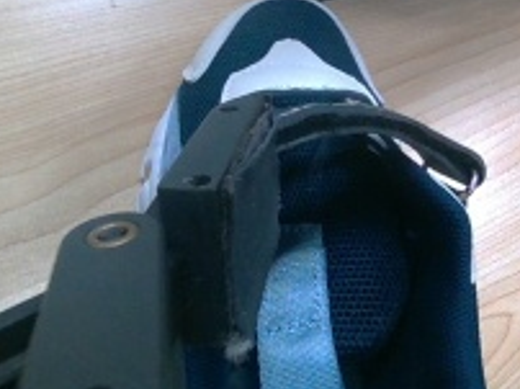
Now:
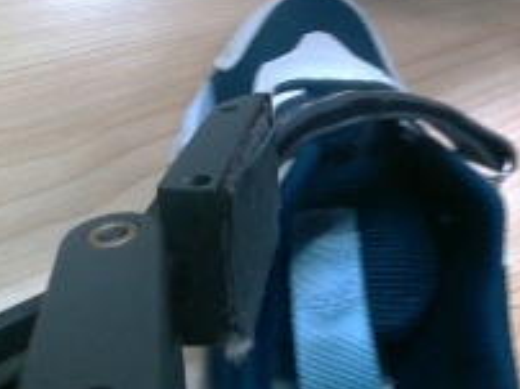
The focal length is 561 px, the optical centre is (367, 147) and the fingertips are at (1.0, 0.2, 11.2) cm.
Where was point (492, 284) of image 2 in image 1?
[460, 303]
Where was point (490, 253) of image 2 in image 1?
[458, 270]
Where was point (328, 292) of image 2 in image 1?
[293, 312]
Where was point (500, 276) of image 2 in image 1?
[470, 293]
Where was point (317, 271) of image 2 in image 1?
[283, 290]
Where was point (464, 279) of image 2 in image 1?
[432, 297]
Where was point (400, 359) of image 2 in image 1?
[369, 379]
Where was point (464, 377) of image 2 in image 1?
out of view
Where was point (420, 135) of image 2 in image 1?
[387, 148]
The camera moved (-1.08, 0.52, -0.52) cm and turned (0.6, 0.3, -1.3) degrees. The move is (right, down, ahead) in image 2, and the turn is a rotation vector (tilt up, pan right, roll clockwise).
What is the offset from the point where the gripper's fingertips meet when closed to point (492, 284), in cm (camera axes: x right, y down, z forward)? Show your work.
In image 1: (460, 303)
Lens distortion: small
Without the rotation = (460, 303) rotated by (-0.6, -0.3, 1.3) degrees = (454, 311)
Parallax in x = 454 - 492 = -38 px
Pixels from centre = 454 - 367 = 87 px
Depth = (focal length × move right - pixels from centre × move ahead) / parallax = (561 × (-1.08) - 87 × (-0.52)) / (-38) = (-605.88 - (-45.24)) / (-38) = -560.64 / (-38) = 14.8 cm
Right of the camera = (x - centre x) × depth / focal length = (492 - 367) × 14.8 / 561 = 3.3 cm
Down from the camera = (y - centre y) × depth / focal length = (284 - 147) × 14.8 / 561 = 3.6 cm
Offset = (right, down, depth) - fingertips = (3.3, 3.6, 14.8) - (1.0, 0.2, 11.2) = (2.3, 3.4, 3.6) cm
If I closed now, would that point be between the fingertips? no
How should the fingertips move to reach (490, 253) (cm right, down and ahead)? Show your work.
In image 1: (458, 270)
Lens distortion: small
Without the rotation = (458, 270) rotated by (-0.6, -0.3, 1.3) degrees = (452, 278)
Parallax in x = 452 - 490 = -38 px
Pixels from centre = 452 - 367 = 85 px
Depth = (focal length × move right - pixels from centre × move ahead) / parallax = (561 × (-1.08) - 85 × (-0.52)) / (-38) = (-605.88 - (-44.2)) / (-38) = -561.68 / (-38) = 14.8 cm
Right of the camera = (x - centre x) × depth / focal length = (490 - 367) × 14.8 / 561 = 3.2 cm
Down from the camera = (y - centre y) × depth / focal length = (253 - 147) × 14.8 / 561 = 2.8 cm
Offset = (right, down, depth) - fingertips = (3.2, 2.8, 14.8) - (1.0, 0.2, 11.2) = (2.2, 2.6, 3.6) cm
If I closed now, would that point be between the fingertips? no
